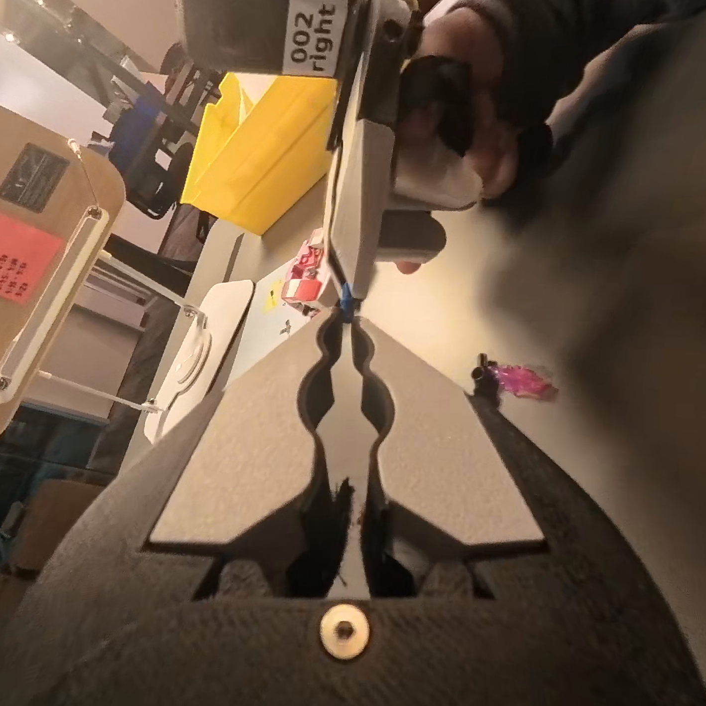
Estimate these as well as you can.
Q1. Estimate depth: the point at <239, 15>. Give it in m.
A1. 0.193m

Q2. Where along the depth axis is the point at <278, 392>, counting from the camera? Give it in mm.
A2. 96mm

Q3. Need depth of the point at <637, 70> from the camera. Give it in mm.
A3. 211mm

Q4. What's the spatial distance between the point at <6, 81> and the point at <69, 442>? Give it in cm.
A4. 379.5cm

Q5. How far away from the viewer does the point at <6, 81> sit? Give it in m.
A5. 4.170m

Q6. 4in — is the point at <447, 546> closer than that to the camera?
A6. yes

